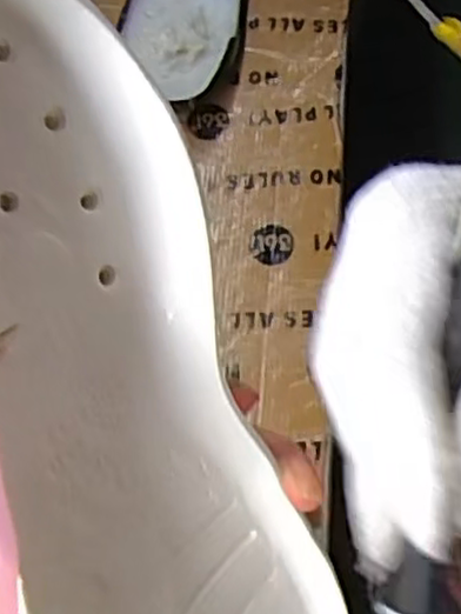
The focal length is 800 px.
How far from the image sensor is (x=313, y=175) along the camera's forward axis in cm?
62.8

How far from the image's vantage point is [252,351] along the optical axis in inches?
23.36

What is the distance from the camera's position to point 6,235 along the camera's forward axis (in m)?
0.185

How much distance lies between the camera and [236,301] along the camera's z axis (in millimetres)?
601

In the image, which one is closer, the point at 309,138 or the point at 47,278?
the point at 47,278

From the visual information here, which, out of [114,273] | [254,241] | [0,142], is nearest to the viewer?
[0,142]

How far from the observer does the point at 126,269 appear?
20.5 cm

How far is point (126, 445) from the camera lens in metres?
0.212

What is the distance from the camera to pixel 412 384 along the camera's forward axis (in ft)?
0.680

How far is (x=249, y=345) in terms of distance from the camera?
59.5 cm

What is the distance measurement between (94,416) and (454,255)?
0.340ft

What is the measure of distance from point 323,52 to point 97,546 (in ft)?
1.750

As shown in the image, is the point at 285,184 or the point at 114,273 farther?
the point at 285,184

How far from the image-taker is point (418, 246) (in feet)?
0.710

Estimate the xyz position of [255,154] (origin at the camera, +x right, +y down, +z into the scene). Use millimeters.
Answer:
(20, -122, 632)

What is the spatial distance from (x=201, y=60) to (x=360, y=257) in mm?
427

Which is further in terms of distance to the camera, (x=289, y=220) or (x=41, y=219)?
(x=289, y=220)

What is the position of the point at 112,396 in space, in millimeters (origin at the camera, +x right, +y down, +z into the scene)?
(-29, 21, 206)

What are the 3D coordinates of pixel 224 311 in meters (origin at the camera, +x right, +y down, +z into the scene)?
(-0.004, 0.002, 0.597)

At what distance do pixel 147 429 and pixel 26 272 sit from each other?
55 mm

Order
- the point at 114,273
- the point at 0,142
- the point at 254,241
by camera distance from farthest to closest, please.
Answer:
the point at 254,241
the point at 114,273
the point at 0,142

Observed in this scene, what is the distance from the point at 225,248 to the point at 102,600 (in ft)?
1.360

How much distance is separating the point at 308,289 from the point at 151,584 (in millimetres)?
391
